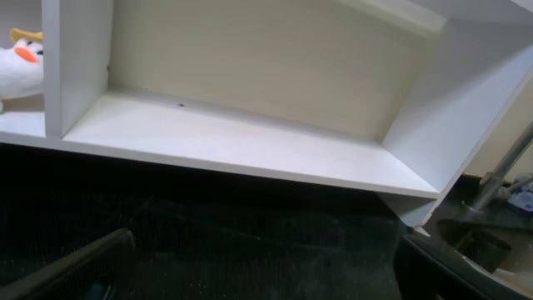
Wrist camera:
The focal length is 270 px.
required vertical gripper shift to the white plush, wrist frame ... up 20 mm
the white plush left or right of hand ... left
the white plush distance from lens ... 258 mm
